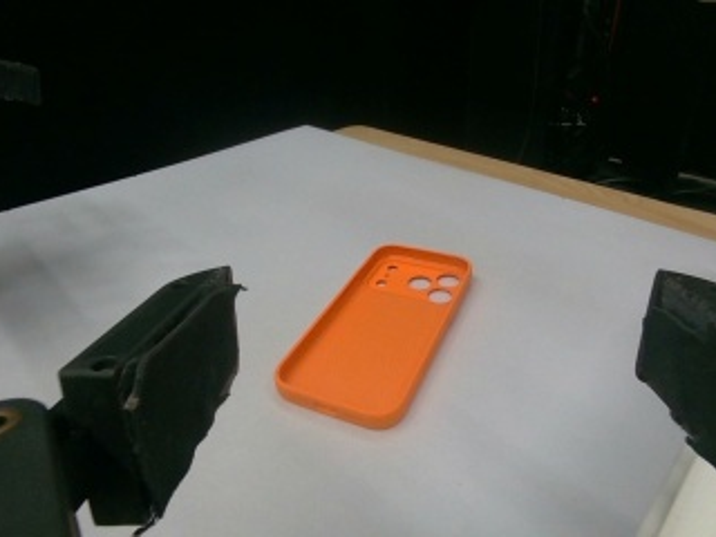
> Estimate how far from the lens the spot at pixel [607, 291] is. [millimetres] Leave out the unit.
321
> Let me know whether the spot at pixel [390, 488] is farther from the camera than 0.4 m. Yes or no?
no
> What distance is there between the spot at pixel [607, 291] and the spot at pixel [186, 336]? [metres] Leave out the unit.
0.314
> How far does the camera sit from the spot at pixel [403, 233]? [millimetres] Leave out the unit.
410
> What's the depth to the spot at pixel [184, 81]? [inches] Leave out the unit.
42.1
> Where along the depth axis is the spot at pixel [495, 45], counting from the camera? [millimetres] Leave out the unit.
1437
